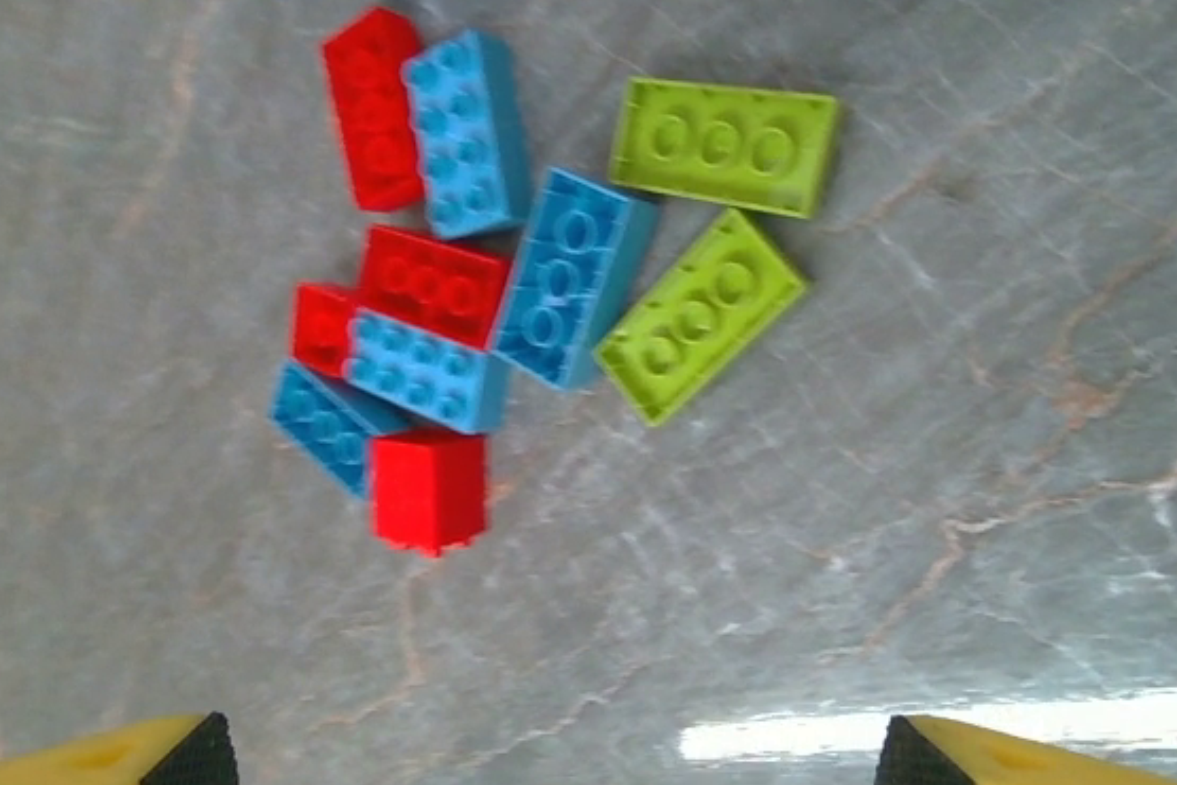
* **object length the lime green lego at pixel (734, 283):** 6.4 cm
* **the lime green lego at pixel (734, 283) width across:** 3.2 cm
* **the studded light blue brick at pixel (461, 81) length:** 6.3 cm
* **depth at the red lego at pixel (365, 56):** 29.8 cm
